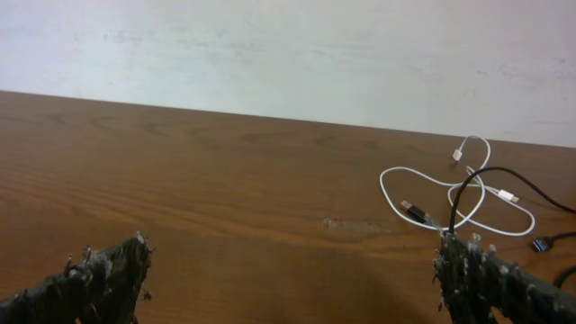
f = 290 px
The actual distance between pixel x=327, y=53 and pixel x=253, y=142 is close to 22.0 cm.
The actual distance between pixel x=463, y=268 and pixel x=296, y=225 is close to 28.0 cm.
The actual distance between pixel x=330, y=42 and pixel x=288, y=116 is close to 16.9 cm.
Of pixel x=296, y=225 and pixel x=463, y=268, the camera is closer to pixel x=463, y=268.
